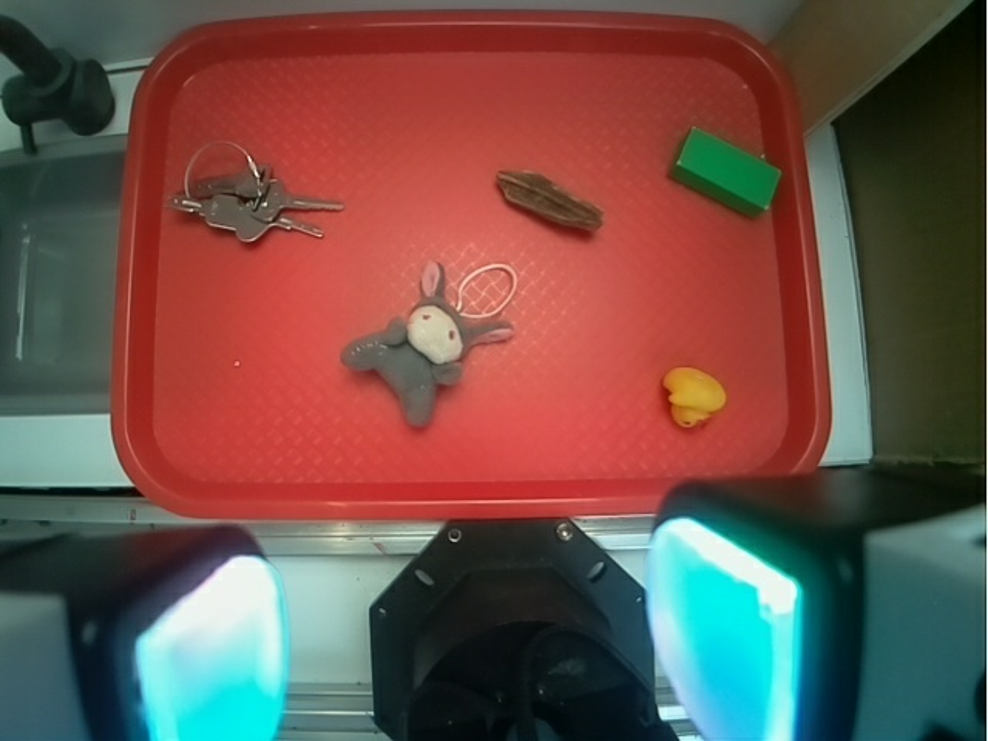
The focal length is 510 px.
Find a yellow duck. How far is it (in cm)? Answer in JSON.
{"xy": [693, 395], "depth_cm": 22.1}
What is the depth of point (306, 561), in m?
0.227
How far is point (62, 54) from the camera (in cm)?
22.5
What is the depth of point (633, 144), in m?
0.242
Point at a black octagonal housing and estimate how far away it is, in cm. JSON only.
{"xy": [517, 633], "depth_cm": 16.3}
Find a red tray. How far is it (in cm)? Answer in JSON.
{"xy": [465, 448], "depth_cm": 22.9}
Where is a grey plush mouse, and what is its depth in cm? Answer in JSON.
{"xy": [419, 348], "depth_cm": 21.2}
